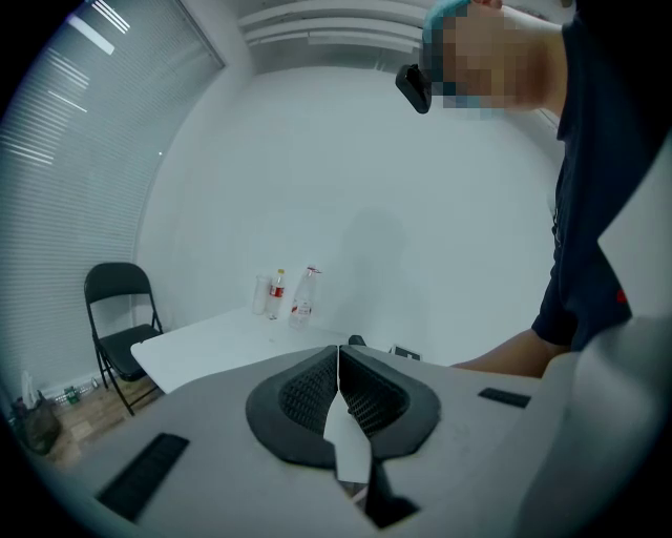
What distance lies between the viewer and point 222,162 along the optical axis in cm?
80.4

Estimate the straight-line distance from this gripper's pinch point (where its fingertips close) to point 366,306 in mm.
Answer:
638

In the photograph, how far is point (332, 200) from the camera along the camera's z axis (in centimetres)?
73.8

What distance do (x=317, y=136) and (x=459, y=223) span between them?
3.000ft

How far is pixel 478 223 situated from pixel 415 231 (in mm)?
396

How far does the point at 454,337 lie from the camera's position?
68.3 centimetres

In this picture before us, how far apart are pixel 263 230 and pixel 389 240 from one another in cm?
63.2

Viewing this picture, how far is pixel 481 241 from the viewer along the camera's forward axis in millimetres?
672

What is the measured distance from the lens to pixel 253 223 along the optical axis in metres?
0.771

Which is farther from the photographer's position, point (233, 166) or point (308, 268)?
point (233, 166)

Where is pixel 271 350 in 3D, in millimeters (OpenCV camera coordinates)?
(-231, 287, 494)

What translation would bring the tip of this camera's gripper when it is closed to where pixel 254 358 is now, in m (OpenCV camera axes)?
(-0.265, 0.228, 0.310)

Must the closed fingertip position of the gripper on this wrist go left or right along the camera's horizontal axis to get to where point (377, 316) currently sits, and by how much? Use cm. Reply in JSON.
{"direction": "right", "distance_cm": 18.0}

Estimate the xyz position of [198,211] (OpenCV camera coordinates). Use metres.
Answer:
(-0.905, -0.370, 0.807)

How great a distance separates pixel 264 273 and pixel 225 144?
3.281ft

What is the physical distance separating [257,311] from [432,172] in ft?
3.799

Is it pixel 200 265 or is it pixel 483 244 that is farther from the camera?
pixel 200 265

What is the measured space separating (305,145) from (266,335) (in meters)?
0.989

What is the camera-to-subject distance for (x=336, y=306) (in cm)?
73.3

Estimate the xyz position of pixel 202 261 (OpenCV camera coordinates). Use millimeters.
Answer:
(-828, -44, 796)

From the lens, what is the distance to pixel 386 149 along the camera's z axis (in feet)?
2.355

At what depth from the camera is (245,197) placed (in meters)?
0.779

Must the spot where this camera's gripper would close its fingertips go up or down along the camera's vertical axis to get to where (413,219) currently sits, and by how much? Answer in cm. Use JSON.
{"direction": "up", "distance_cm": 29.2}

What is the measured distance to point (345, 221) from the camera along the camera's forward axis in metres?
0.731
